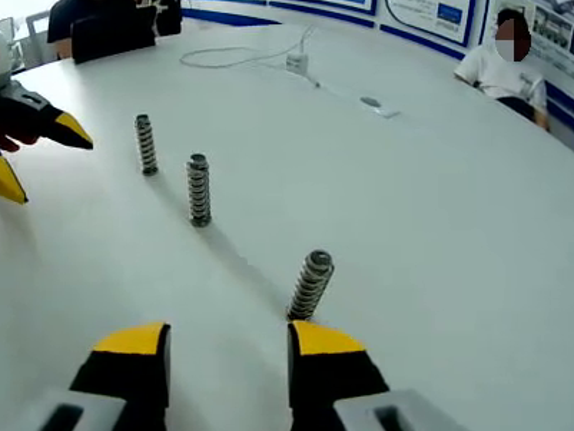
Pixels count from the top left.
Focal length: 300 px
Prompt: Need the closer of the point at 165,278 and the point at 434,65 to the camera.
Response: The point at 165,278 is closer to the camera.

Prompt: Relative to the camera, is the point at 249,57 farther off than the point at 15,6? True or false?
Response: false

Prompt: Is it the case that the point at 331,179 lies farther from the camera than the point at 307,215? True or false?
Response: true

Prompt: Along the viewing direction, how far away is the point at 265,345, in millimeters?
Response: Somewhere near 163 mm.

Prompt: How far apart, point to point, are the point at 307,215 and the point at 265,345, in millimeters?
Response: The distance is about 117 mm.

